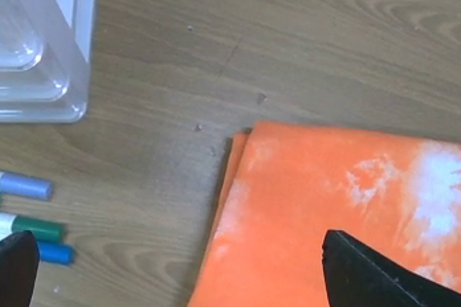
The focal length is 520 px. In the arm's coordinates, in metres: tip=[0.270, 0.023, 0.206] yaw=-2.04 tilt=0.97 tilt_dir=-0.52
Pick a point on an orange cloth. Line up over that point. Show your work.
Orange cloth: at (301, 205)
Where the gripper would land: (167, 233)
Gap right in the picture ≈ 0.080 m
Gap up in the picture ≈ 0.016 m
Picture right, in the arm's axes = (cos(yaw), sin(yaw)) = (cos(-2.04), sin(-2.04)) = (-0.452, -0.892)
Picture up, in the arm's axes = (-sin(yaw), cos(yaw)) = (0.892, -0.452)
Move = gap right × picture right + gap up × picture up = 0.080 × (-0.452, -0.892) + 0.016 × (0.892, -0.452) = (-0.022, -0.079) m
Target = tip + move = (0.270, 0.023) + (-0.022, -0.079) = (0.248, -0.056) m
Length of the move = √((-0.022)² + (-0.079)²) = 0.082 m
Lined up already (within 0.02 m)? 0.082 ≥ 0.02, so no
